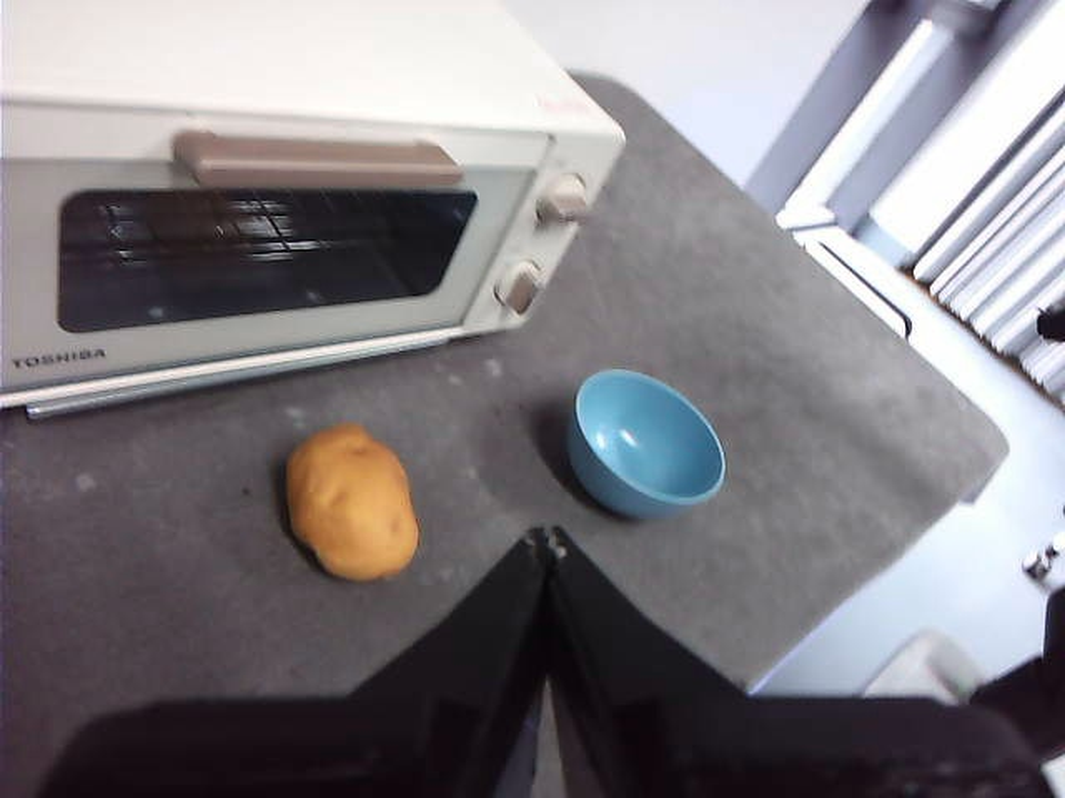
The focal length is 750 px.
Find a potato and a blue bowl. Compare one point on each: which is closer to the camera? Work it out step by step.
Potato: pixel (350, 494), depth ≈ 40.1 cm
Blue bowl: pixel (644, 449), depth ≈ 58.9 cm
Comparison: 40.1 < 58.9
Answer: potato
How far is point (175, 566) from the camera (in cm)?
39.2
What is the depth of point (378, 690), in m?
0.080
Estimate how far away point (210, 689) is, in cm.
36.0
